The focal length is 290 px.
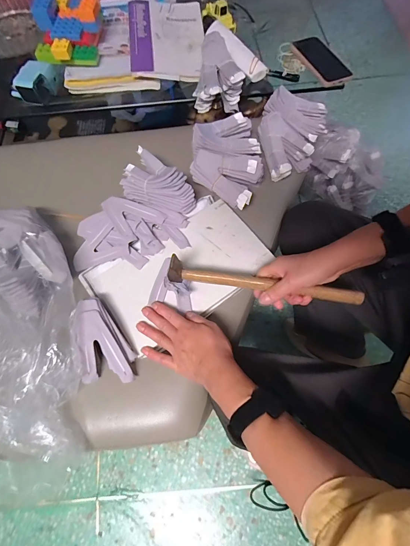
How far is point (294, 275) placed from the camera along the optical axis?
400 mm

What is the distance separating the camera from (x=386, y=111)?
47.00 inches

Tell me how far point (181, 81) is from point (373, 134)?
2.890 ft

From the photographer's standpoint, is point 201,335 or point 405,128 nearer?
point 201,335

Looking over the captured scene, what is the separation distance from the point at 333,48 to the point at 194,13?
93.7cm

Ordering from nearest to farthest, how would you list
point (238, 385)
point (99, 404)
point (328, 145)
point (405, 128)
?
point (238, 385)
point (99, 404)
point (328, 145)
point (405, 128)

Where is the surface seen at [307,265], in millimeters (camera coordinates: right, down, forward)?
(140, -10, 392)

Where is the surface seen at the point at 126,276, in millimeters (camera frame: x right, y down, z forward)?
(-138, 6, 499)

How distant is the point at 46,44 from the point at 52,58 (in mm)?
28

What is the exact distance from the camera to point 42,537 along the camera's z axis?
2.120 ft

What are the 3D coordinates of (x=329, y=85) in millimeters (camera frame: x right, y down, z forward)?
(264, -397, 609)

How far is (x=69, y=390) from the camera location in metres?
0.417

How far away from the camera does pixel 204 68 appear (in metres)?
0.564

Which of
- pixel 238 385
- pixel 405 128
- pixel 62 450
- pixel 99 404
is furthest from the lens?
pixel 405 128

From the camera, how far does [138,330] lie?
0.456m

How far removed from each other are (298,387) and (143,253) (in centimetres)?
32.7

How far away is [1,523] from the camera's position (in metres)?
0.662

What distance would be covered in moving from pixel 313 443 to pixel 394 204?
3.156 feet

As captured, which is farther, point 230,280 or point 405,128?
point 405,128

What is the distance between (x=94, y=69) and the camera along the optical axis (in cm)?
62.2

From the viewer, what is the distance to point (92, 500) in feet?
2.181

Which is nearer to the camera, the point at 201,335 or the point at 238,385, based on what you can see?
the point at 238,385

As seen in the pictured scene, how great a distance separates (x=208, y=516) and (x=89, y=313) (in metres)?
0.566
